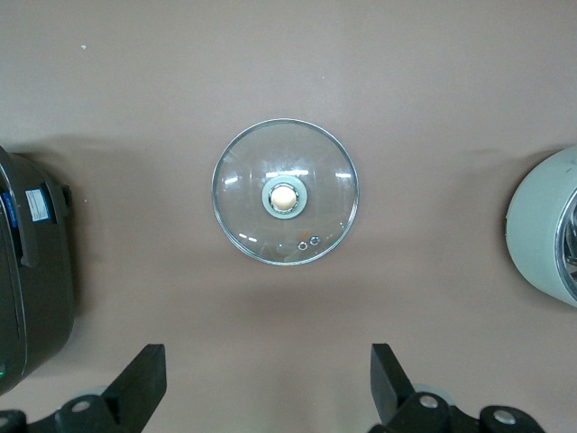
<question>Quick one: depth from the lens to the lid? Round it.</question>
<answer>Depth: 53 centimetres.</answer>
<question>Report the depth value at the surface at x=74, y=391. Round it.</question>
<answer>About 64 centimetres from the camera.</answer>
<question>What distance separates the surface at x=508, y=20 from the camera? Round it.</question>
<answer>52 centimetres or so.</answer>
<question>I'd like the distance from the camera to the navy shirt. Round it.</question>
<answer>I can't spot any navy shirt.</answer>
